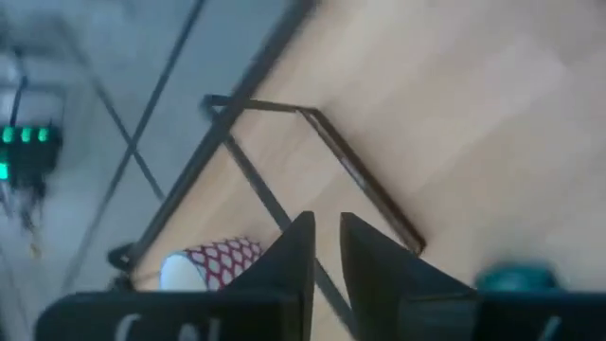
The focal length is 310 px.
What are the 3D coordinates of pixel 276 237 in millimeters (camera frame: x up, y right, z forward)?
(-90, -37, 419)

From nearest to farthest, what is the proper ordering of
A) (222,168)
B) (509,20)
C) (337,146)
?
(509,20) < (337,146) < (222,168)

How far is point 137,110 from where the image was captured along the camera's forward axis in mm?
1917

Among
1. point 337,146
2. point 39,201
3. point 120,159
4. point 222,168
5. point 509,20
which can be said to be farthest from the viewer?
point 39,201

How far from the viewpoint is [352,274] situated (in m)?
0.087

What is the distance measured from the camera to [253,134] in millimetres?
450

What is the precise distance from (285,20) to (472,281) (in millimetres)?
385

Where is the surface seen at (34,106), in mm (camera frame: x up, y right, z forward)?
(546, -2253, 2543)

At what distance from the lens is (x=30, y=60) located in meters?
2.589

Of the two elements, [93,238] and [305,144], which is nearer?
[305,144]

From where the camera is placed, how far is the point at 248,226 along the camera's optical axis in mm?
446

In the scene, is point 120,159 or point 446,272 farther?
point 120,159

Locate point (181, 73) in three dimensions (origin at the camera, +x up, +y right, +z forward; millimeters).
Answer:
(529, -656, 1643)

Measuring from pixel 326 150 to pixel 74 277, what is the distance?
3.325 meters

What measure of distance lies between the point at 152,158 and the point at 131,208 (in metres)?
0.454

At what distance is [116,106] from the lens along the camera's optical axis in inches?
81.10

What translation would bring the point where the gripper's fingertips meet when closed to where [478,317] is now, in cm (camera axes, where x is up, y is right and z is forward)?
(0.1, 1.0, -7.3)

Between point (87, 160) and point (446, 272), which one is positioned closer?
point (446, 272)

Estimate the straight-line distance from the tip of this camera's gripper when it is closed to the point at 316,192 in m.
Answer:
0.266

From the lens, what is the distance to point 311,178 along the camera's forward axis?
0.379 meters

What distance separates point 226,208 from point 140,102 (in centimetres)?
174.4

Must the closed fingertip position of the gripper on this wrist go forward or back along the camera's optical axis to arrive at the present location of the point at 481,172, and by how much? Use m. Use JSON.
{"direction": "forward", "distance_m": 0.190}

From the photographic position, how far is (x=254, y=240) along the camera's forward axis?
17.29 inches

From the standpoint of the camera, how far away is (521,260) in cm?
28.8

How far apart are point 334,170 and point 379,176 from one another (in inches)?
2.06

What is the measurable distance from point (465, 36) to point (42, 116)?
3358 mm

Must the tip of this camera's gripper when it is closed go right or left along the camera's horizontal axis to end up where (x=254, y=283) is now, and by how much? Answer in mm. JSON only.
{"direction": "left", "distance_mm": 20}
